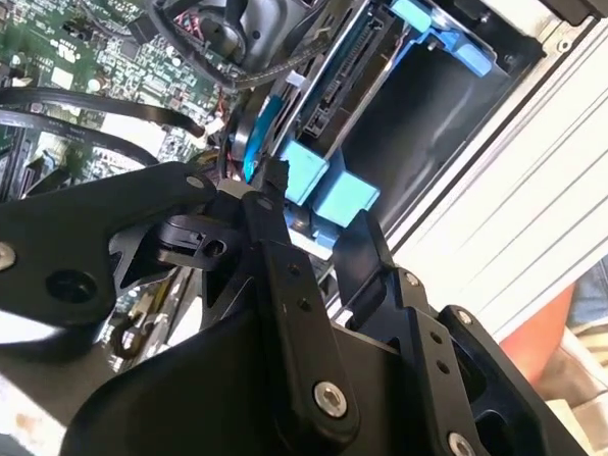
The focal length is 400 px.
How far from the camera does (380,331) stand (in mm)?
108

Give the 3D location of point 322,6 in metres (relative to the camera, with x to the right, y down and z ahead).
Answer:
(0.010, -0.112, 0.200)

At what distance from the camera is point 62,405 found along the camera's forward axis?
0.057 meters

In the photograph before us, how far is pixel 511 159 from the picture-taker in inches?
13.81

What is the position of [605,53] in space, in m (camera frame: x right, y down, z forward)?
(0.231, -0.134, 0.305)

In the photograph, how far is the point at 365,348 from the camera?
0.089 m

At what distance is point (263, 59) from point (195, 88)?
55mm

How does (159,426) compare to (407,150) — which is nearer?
(159,426)

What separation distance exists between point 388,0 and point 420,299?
0.118 meters

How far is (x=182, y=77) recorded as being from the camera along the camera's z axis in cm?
29.4

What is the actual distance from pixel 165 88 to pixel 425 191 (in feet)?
0.700

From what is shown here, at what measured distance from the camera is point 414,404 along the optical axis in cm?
7.7

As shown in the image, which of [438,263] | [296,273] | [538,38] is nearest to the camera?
[296,273]

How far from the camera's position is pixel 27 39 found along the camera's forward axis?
0.279 metres

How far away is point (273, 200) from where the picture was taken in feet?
0.393

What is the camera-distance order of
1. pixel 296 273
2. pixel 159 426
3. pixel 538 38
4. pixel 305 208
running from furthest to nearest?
pixel 305 208, pixel 538 38, pixel 296 273, pixel 159 426

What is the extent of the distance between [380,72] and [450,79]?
0.073 m

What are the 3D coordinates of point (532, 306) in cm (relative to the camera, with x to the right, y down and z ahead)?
(25.0, 8.6, 44.3)

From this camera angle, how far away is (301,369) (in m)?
0.067

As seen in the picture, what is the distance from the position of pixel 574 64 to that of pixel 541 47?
0.681 ft

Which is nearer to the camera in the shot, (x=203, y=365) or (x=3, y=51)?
(x=203, y=365)

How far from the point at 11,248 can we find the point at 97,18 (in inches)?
10.82
